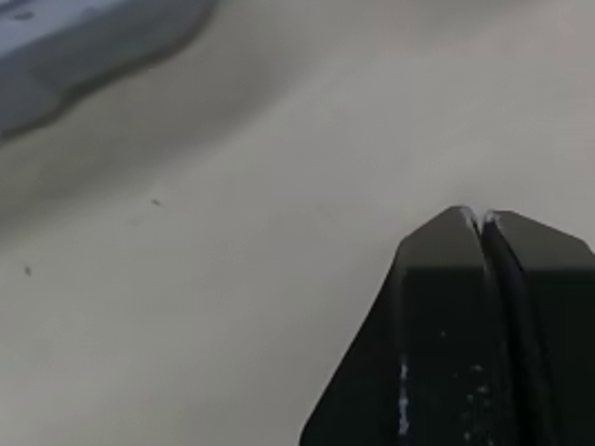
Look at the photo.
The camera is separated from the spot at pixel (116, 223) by 0.109 m.
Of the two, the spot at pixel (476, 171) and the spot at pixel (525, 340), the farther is the spot at pixel (476, 171).
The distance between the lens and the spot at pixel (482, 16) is 0.109 m.
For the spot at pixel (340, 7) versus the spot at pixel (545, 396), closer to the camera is the spot at pixel (545, 396).
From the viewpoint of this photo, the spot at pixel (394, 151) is 0.107 m away.
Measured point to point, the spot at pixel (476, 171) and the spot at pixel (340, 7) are 0.028 m apart.
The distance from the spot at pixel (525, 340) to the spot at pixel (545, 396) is 0.006 m.
